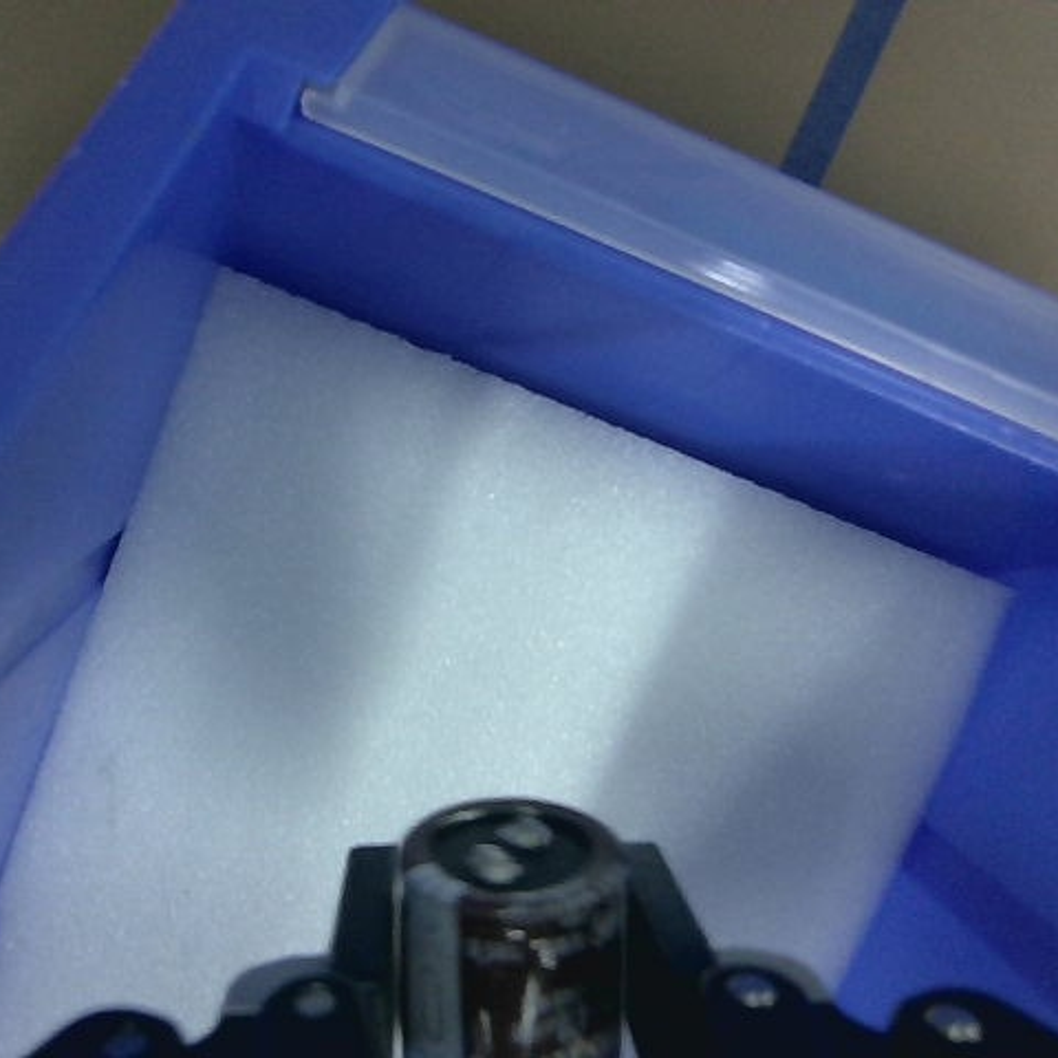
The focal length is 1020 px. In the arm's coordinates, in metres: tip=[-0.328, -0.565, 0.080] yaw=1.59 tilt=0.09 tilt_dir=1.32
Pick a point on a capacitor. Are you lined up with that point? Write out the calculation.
Capacitor: at (512, 937)
Where the gripper would land: (456, 760)
Offset right in the image ≈ -0.005 m, ignoring height (the point only appears right of the landing spot because of the viewpoint)
Offset up in the image ≈ 0.015 m, ignoring height (the point only appears below the landing spot because of the viewpoint)
Image right, in the arm's axes = (cos(yaw), sin(yaw)) = (cos(1.59), sin(1.59)) = (-0.019, 1.000)
Image up, in the arm's axes = (-sin(yaw), cos(yaw)) = (-1.000, -0.019)
Move = offset right * image right + offset up * image up = -0.005 * (-0.019, 1.000) + 0.015 * (-1.000, -0.019) = (-0.015, -0.005) m
Goal = tip + move = (-0.328, -0.565) + (-0.015, -0.005) = (-0.343, -0.570) m
Distance to move = sqrt((-0.015)^2 + (-0.005)^2) = 0.016 m
Lined up (within 0.02 m)? 0.016 < 0.02, so yes
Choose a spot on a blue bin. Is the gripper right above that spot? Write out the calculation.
Blue bin: at (51, 441)
Where the gripper would land: (456, 760)
Offset right in the image ≈ -0.064 m
Offset up in the image ≈ 0.073 m
Image right, in the arm's axes = (cos(yaw), sin(yaw)) = (cos(1.59), sin(1.59)) = (-0.019, 1.000)
Image up, in the arm's axes = (-sin(yaw), cos(yaw)) = (-1.000, -0.019)
Move = offset right * image right + offset up * image up = -0.064 * (-0.019, 1.000) + 0.073 * (-1.000, -0.019) = (-0.072, -0.065) m
Goal = tip + move = (-0.328, -0.565) + (-0.072, -0.065) = (-0.400, -0.630) m
Distance to move = sqrt((-0.072)^2 + (-0.065)^2) = 0.097 m
Lined up (within 0.02 m)? 0.097 >= 0.02, so no
